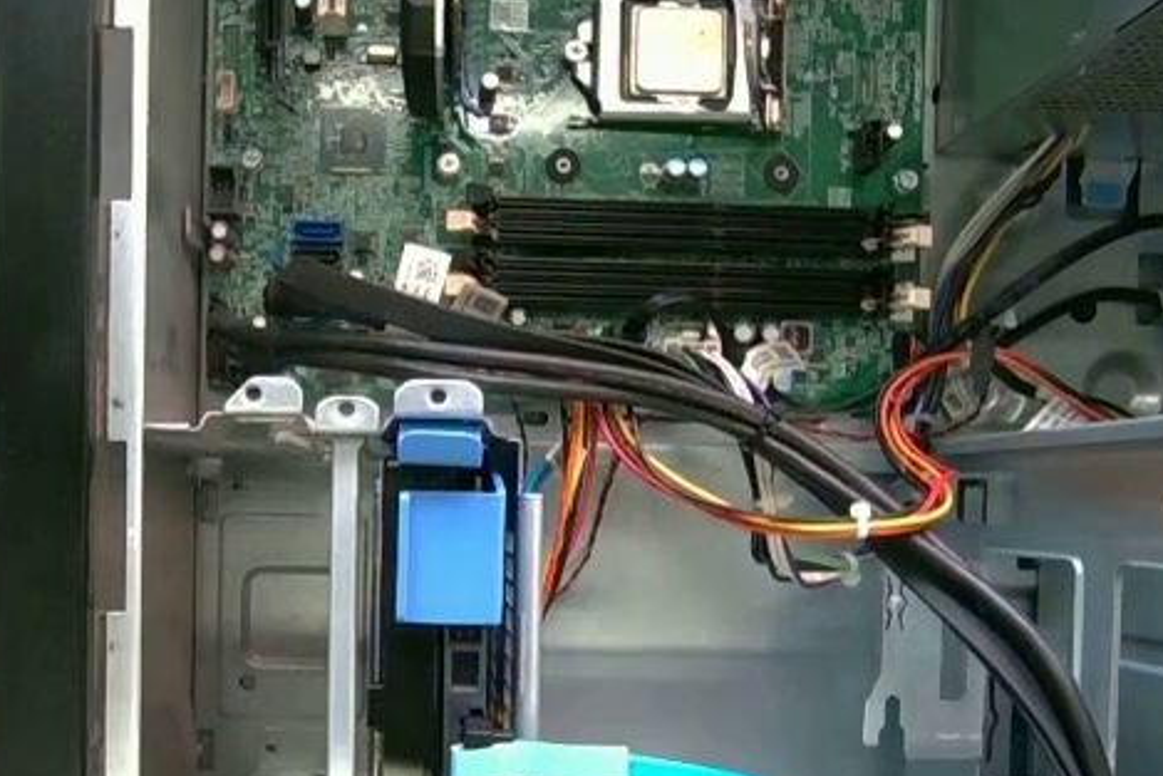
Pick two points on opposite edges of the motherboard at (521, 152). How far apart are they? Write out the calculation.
True size ≈ 24.3 cm
Edge pixels: (211, 145), (920, 162)
Size in pixels = √((920 - 211)² + (162 - 145)²) = 709 px
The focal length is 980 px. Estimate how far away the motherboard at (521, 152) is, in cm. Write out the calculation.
Distance = focal length · true size / size in pixels = 980 · 24.3 / 709 = 33.6 cm
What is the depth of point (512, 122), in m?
0.330
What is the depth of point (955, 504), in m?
0.312
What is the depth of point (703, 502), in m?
0.264
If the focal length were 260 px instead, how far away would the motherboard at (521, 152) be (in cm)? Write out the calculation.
Distance = focal length · true size / size in pixels = 260 · 24.3 / 709 = 8.9 cm
